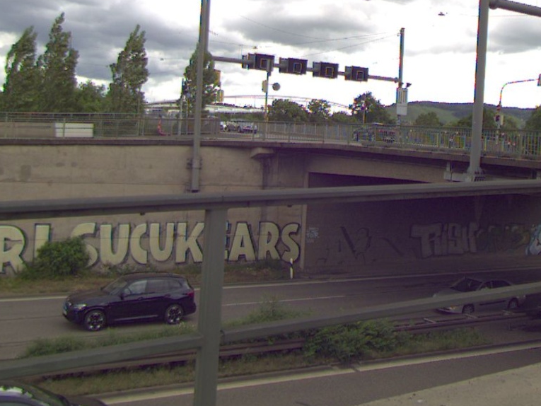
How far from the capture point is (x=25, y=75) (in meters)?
41.7

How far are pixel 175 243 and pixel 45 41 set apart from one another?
68.7ft

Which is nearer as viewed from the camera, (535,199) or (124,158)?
(124,158)

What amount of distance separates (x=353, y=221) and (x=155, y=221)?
38.8ft

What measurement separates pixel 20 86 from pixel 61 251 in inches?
558

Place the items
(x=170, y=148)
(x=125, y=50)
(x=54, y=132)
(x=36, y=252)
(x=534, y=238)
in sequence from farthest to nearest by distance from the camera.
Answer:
(x=534, y=238), (x=125, y=50), (x=54, y=132), (x=170, y=148), (x=36, y=252)

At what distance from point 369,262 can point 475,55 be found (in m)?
18.0

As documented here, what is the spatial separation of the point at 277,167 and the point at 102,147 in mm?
9553

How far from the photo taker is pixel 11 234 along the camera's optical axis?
106ft

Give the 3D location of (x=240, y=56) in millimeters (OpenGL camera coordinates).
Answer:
(-2391, 11245, -55338)

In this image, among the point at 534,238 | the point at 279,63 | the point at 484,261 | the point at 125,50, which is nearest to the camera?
the point at 484,261

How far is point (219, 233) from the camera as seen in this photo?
36923 mm

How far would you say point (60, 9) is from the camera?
49922mm

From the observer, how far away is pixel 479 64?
24.5 metres

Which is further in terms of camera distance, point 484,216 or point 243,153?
point 484,216

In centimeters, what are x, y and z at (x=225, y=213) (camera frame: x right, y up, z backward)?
(-231, -47, -3699)

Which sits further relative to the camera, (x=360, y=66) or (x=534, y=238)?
(x=360, y=66)

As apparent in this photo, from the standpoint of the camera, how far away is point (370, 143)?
30.8 m

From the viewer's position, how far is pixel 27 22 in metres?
42.3

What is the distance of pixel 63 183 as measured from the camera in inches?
1302

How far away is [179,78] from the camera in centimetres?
4427

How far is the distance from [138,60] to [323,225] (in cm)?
1666

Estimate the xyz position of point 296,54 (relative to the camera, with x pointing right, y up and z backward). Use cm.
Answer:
(223, 1182, -5712)
